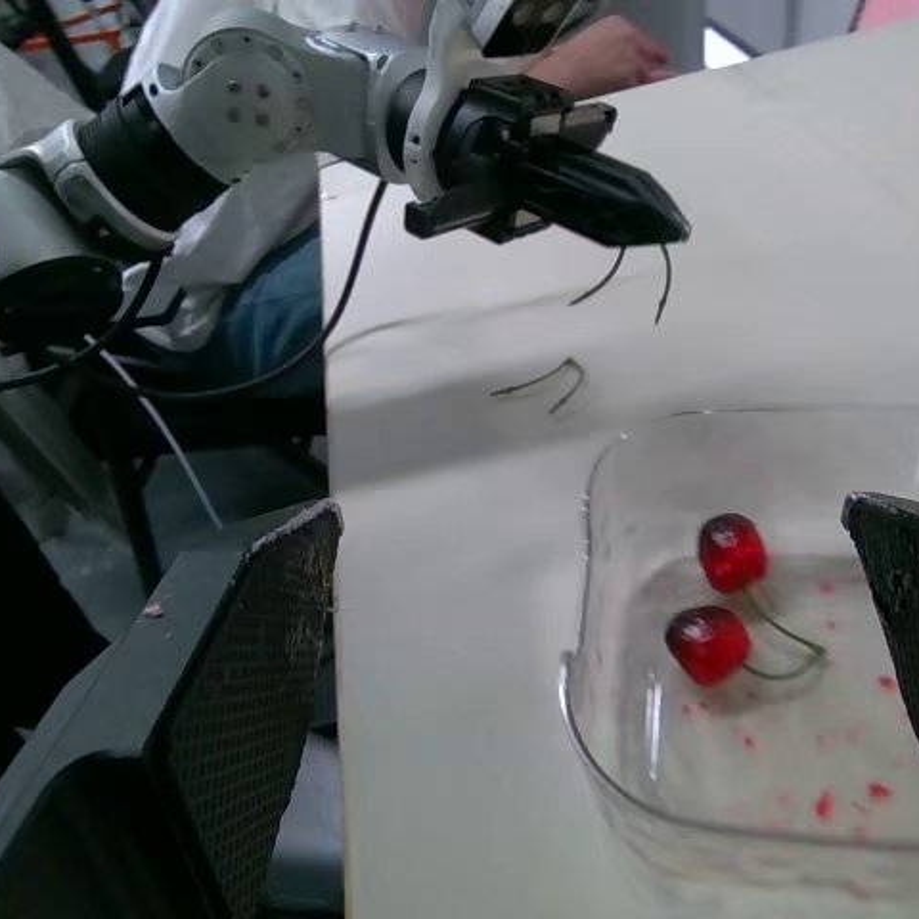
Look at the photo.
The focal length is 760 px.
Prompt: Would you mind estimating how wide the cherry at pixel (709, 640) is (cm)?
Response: That'd be about 2.9 cm.

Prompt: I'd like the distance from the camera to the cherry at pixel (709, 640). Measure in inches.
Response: About 10.9 in.

